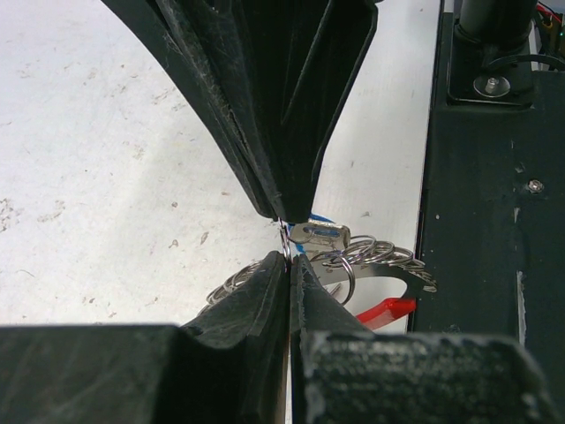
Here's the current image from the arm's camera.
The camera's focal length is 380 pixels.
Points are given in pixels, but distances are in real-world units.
I'm wondering how far the spot at pixel column 142, row 79 is from the spot at pixel column 538, row 360. -> approx. 0.433m
Can you measure the spot at pixel column 128, row 246 to the spot at pixel column 290, row 158? -> approx. 0.225m
Measure how far the spot at pixel column 195, row 130 and the spot at pixel column 45, row 103 are from each other. -> approx. 0.192m
Camera-wise, the spot at pixel column 290, row 158 or the spot at pixel column 142, row 79, which is closer? -> the spot at pixel column 290, row 158
The spot at pixel column 128, row 246 and the spot at pixel column 195, row 130: which is further from the camera? -> the spot at pixel column 195, row 130
